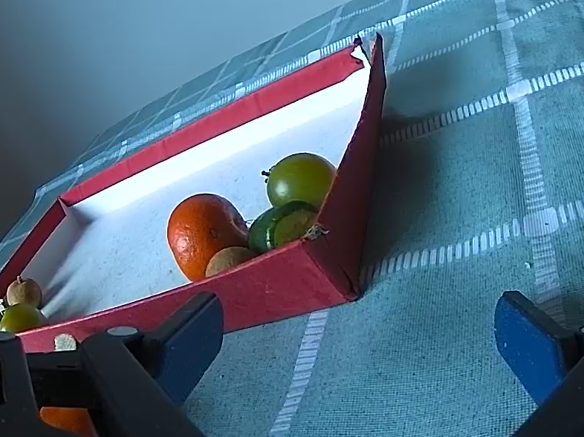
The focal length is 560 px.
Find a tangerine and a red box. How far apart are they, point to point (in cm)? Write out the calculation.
Tangerine: pixel (206, 225), depth ≈ 24.4 cm
Red box: pixel (305, 275), depth ≈ 20.5 cm
Difference in the image plane ≈ 5.1 cm
Depth difference = 24.4 - 20.5 = 3.9 cm
Straight-line distance = √(difference in the image plane² + depth difference²) = √(5.1² + 3.9²) = 6.4 cm
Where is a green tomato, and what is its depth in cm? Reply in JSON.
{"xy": [301, 174], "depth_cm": 25.4}
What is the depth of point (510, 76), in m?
0.30
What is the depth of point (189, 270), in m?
0.24
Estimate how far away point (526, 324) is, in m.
0.11
